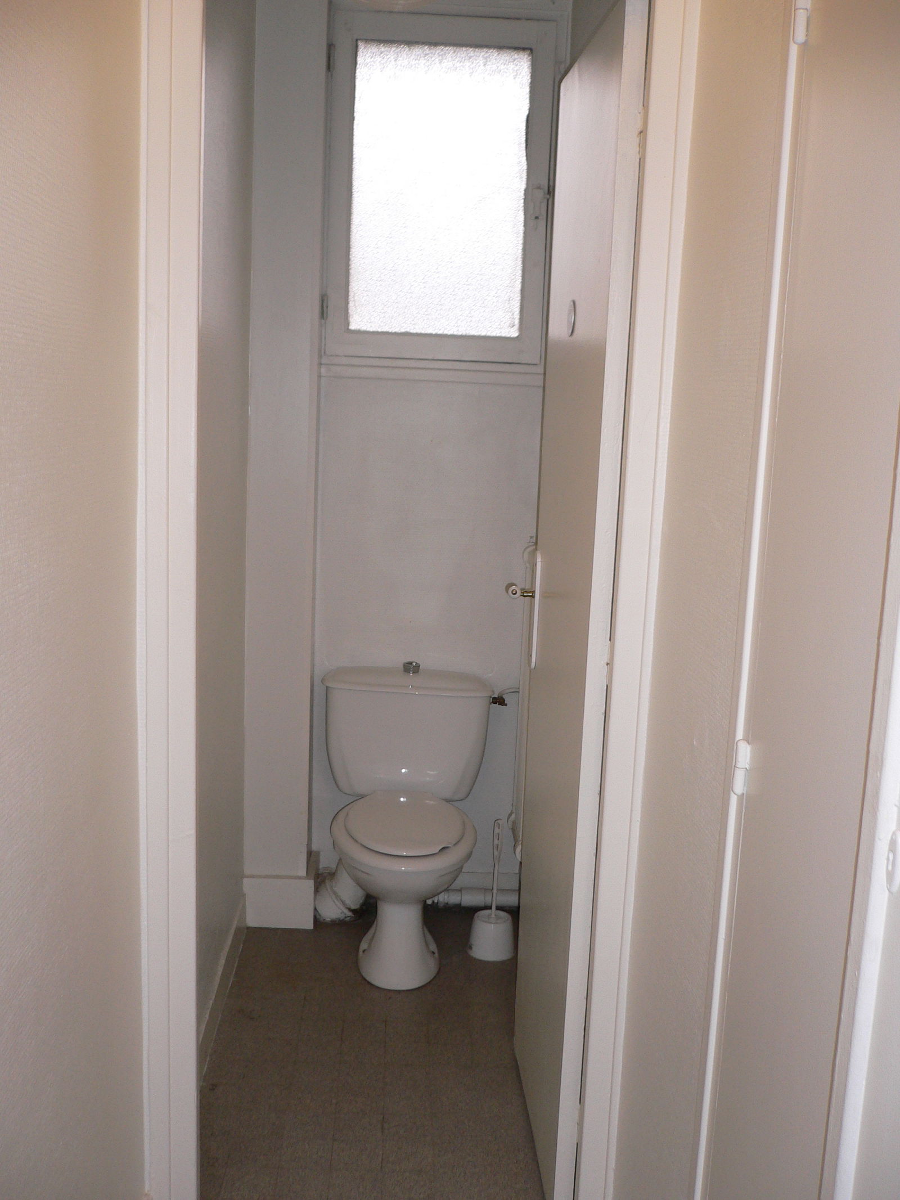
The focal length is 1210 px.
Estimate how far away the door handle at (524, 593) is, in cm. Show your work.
Endpoints: (536, 550), (530, 667)
Actual span ≈ 23.9 cm
Span in the image = √((536 − 530)² + (667 − 550)²) = 117 px
Distance from the camera = focal length × actual span ÷ span in the image = 1210 × 23.9 ÷ 117 = 247.2 cm
